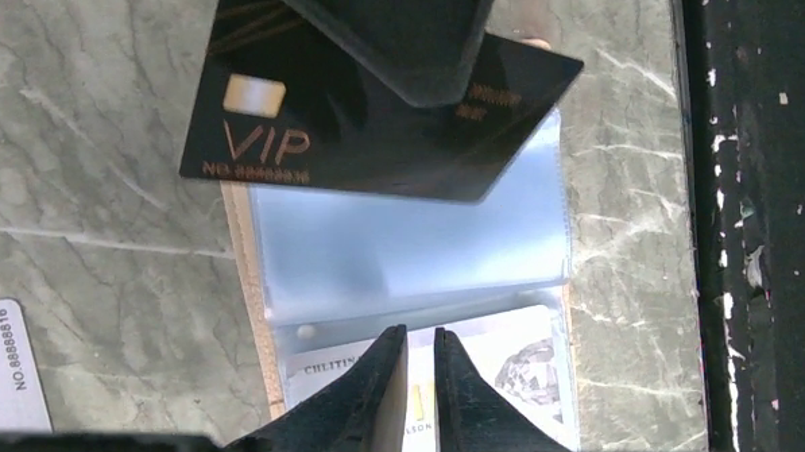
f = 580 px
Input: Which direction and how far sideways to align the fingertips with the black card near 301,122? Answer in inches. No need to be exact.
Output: 1 inch to the left
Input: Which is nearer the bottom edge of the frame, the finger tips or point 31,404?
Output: Point 31,404
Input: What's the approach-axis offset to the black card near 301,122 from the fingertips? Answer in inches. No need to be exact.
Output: Approx. 1 inch
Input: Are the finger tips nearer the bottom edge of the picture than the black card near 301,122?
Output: Yes
